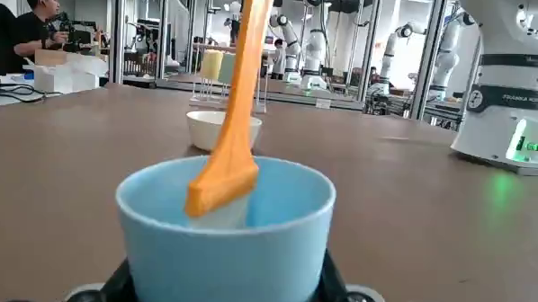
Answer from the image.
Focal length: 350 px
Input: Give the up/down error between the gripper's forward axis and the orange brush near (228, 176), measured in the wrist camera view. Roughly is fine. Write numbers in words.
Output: four centimetres up
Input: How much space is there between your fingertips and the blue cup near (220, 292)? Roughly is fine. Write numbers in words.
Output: six centimetres
